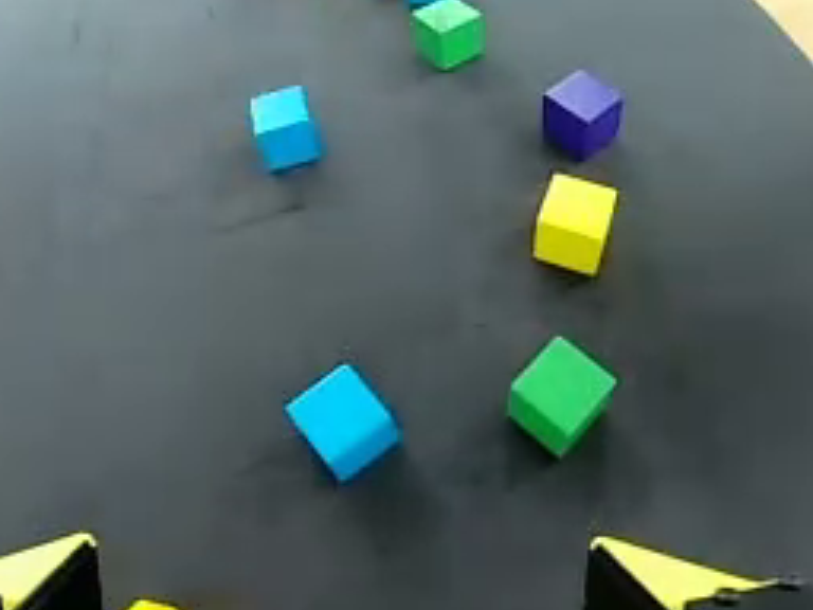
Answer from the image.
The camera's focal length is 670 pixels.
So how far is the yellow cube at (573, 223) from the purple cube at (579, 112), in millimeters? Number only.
70
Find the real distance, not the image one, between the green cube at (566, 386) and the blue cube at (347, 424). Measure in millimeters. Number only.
85
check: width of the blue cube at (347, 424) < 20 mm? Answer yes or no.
No.
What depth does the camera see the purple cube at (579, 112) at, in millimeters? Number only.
308
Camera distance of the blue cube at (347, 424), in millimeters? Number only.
254
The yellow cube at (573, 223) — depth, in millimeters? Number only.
278
